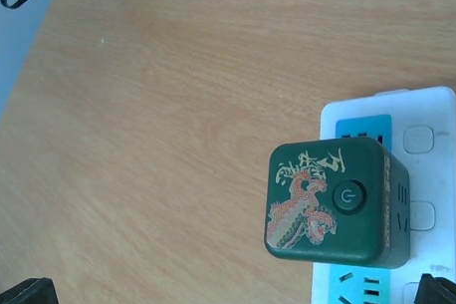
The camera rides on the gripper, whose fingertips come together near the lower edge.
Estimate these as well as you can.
1. Which way is the button at 418,138 from the gripper, left or right?
right
2. Find the distance between the button at 418,138 and the camera. Report lengths in metres. Number only.
0.215
3. How much does the wrist need to advance for the fingertips to be even with the dark green plug at 339,209? Report lengths in metres. Number only.
0.072
4. What's the left-right separation from the fingertips to the dark green plug at 339,209? Report lengths in metres. Number only. Count right as positive.
0.044
5. tool tip to the teal outlet at 358,289, distance please
Report lengths in metres. Number only.
0.141
